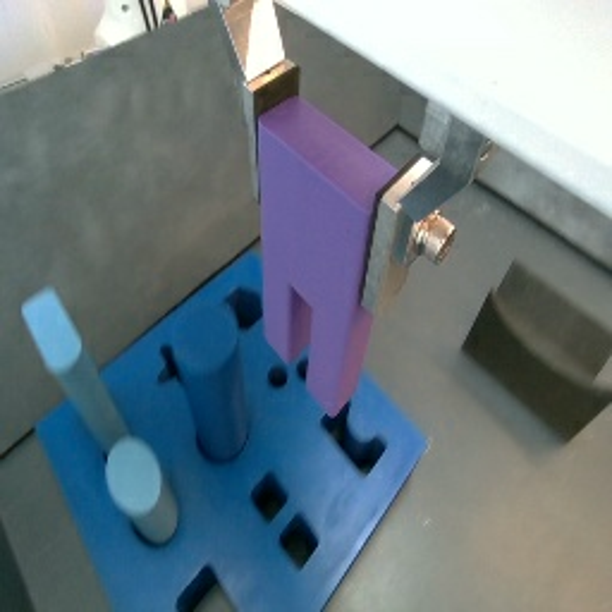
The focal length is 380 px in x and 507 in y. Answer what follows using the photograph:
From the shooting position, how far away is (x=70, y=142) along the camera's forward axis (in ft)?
1.18

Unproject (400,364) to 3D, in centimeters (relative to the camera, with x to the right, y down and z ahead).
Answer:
(11.0, 4.5, 40.6)

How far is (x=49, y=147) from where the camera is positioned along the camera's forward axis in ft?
1.15

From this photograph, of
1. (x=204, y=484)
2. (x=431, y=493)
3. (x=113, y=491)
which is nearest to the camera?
(x=113, y=491)

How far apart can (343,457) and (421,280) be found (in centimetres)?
23.4

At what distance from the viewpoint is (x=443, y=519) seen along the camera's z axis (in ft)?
1.08

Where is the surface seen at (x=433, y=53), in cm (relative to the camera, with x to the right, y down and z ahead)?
(2.6, -3.7, 7.1)

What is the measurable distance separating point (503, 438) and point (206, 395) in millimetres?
299

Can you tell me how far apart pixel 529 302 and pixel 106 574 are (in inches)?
18.10

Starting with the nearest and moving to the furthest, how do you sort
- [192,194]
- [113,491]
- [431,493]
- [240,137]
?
[113,491] → [431,493] → [192,194] → [240,137]

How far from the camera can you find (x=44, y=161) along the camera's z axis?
348 millimetres

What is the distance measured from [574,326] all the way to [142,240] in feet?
1.57

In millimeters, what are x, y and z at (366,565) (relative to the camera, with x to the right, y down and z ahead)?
(57, 161, 310)

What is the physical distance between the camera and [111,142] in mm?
380

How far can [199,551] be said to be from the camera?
26.5 cm

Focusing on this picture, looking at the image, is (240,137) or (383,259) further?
(240,137)

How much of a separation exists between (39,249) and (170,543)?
0.793ft

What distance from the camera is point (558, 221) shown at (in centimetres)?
50.7

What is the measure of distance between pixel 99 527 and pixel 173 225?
242mm

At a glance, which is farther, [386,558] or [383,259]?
[386,558]

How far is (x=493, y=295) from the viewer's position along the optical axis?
363 mm

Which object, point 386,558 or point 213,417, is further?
point 386,558

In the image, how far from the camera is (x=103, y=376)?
12.94 inches
